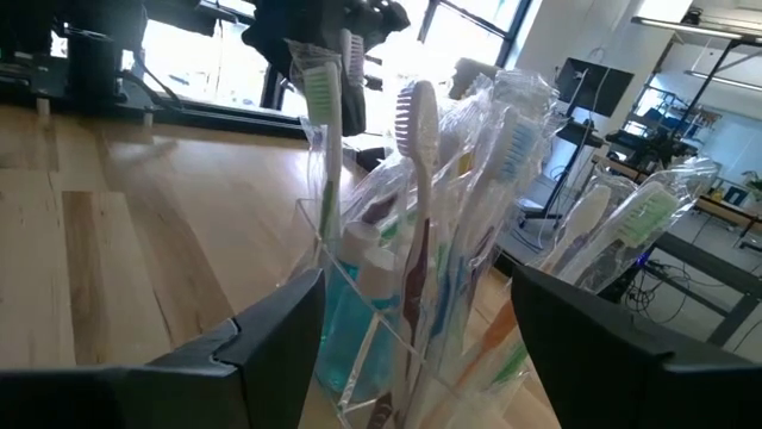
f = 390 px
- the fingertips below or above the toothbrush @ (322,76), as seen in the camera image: below
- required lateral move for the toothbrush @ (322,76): left
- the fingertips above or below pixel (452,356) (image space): above
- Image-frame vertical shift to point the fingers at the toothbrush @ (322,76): up
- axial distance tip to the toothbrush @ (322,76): 3.7 inches
